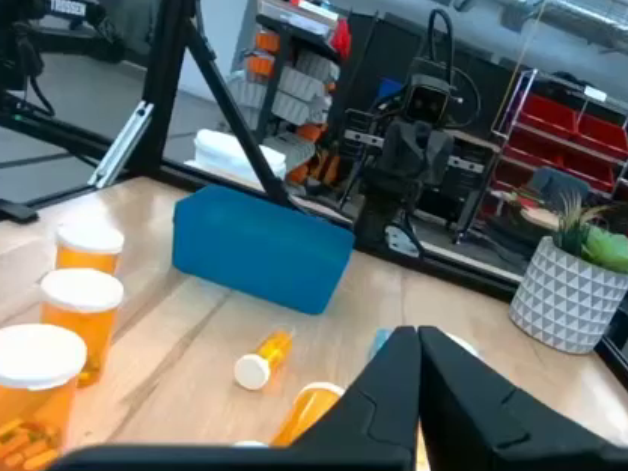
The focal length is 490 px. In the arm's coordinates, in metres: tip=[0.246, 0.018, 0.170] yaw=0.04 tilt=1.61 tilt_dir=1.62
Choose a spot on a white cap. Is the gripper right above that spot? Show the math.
White cap: pixel (30, 355)
Where the gripper would land: below the image
Error right in the image ≈ -0.142 m
Error up in the image ≈ 0.108 m
Image right, in the arm's axes = (cos(yaw), sin(yaw)) = (cos(0.04), sin(0.04)) = (0.999, 0.040)
Image up, in the arm's axes = (-sin(yaw), cos(yaw)) = (-0.040, 0.999)
Move = error right × image right + error up × image up = -0.142 × (0.999, 0.040) + 0.108 × (-0.040, 0.999) = (-0.146, 0.102) m
Target = tip + move = (0.246, 0.018) + (-0.146, 0.102) = (0.100, 0.120) m
Distance to move = √((-0.146)² + 0.102²) = 0.178 m
Lined up (within 0.02 m)? 0.178 ≥ 0.02, so no
